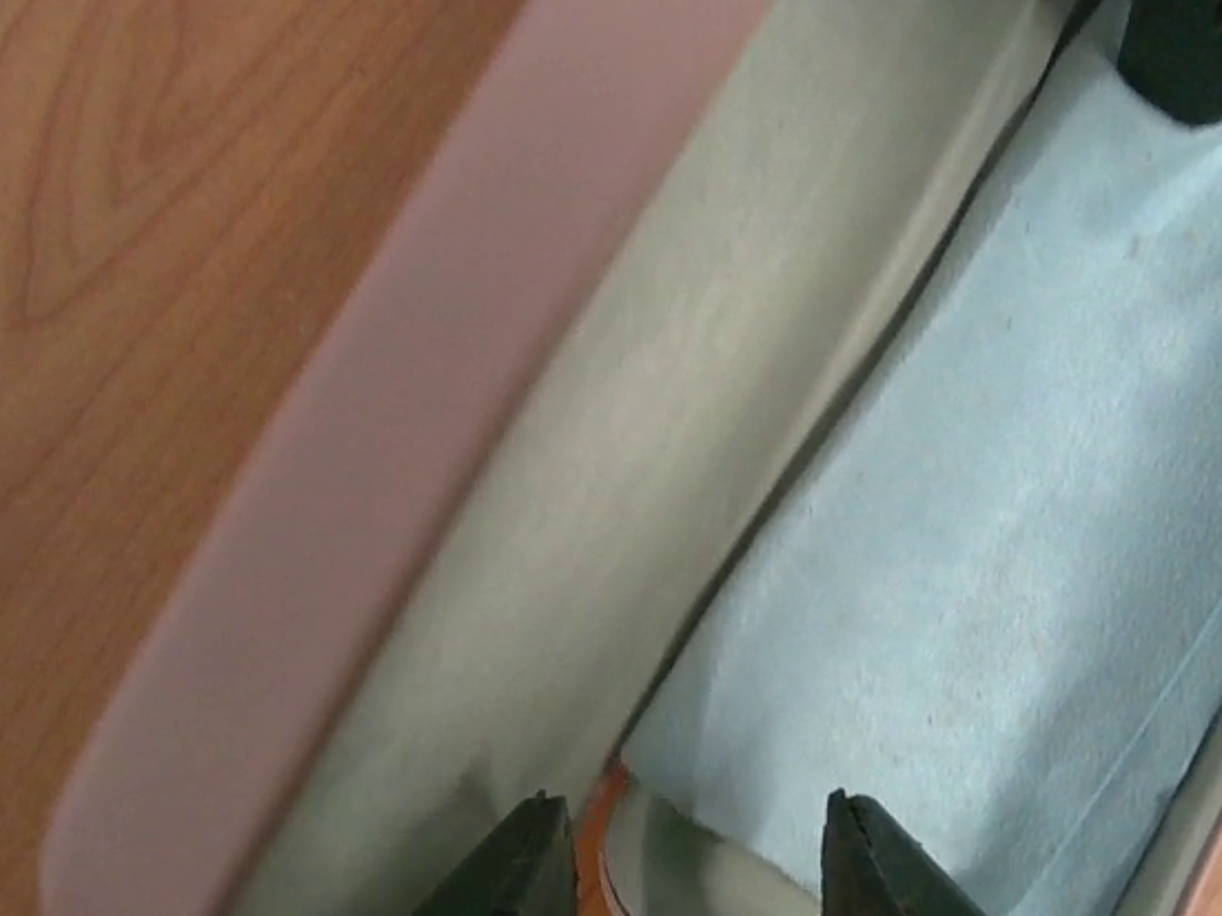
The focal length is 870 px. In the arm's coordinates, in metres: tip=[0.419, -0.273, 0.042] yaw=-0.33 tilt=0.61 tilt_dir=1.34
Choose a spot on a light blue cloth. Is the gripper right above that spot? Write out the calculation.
Light blue cloth: at (1047, 513)
Going straight down, the gripper lands at: (708, 821)
Offset right in the picture: about 0.047 m
Offset up in the picture: about 0.041 m
Picture right, in the arm's axes = (cos(yaw), sin(yaw)) = (cos(-0.33), sin(-0.33)) = (0.946, -0.324)
Picture up, in the arm's axes = (-sin(yaw), cos(yaw)) = (0.324, 0.946)
Move = offset right * picture right + offset up * picture up = 0.047 * (0.946, -0.324) + 0.041 * (0.324, 0.946) = (0.058, 0.024) m
Target = tip + move = (0.419, -0.273) + (0.058, 0.024) = (0.477, -0.249) m
Distance to move = sqrt(0.058^2 + 0.024^2) = 0.063 m
Lined up (within 0.02 m)? 0.063 >= 0.02, so no
